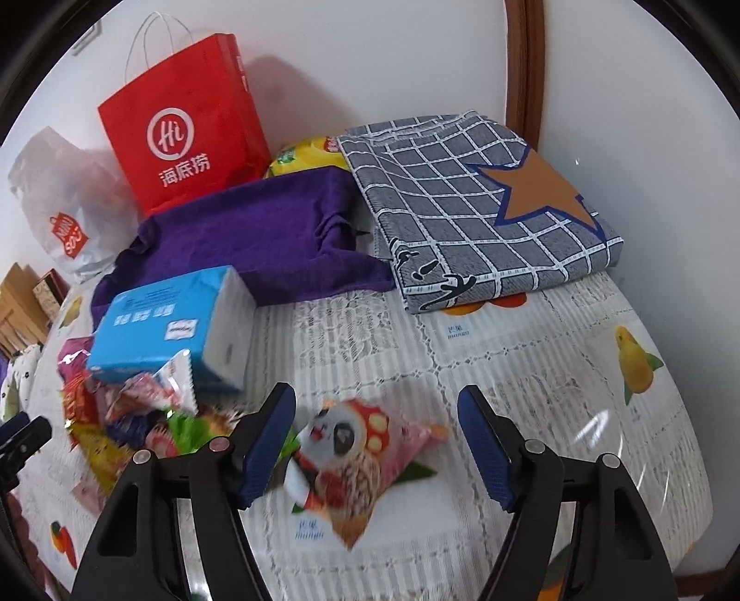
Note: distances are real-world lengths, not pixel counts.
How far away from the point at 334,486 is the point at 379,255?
0.190m

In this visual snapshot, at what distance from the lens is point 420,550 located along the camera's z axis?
0.379ft

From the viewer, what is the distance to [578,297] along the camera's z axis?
0.713ft

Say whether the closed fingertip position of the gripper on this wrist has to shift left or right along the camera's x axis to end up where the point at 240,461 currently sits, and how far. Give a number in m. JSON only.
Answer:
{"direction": "left", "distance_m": 0.037}

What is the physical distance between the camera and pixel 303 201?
1.102 feet

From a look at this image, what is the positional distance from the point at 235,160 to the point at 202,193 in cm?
7.7

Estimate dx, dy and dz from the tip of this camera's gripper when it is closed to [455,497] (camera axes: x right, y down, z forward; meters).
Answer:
(0.045, 0.068, 0.005)

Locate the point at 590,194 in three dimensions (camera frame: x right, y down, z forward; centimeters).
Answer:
(34.4, -19.1, 32.8)

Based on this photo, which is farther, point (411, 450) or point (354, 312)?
point (354, 312)

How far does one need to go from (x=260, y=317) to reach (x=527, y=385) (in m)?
0.216

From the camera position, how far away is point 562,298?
0.217 metres

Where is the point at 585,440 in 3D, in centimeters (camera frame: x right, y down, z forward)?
(14.1, 8.5, 13.8)

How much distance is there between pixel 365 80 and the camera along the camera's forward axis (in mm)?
348

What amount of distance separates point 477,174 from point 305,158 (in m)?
0.238

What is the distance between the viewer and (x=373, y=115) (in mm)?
401

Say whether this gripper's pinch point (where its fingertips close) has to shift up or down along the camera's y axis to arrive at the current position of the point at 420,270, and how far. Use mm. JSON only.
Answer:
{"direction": "up", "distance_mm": 68}

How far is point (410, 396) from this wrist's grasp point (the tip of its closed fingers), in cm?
5.7

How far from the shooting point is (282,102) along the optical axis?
354 mm

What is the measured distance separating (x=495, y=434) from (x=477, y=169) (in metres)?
0.340

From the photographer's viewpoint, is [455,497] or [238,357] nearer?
[455,497]

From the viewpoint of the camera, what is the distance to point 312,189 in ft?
1.112

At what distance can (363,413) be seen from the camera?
0.121 meters

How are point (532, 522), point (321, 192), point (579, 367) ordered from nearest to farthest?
point (532, 522)
point (579, 367)
point (321, 192)

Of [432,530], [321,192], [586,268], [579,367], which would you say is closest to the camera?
[432,530]

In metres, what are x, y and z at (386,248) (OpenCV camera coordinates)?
(0.010, -0.058, 0.246)

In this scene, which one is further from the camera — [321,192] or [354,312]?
[321,192]

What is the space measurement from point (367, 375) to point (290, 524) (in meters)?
0.112
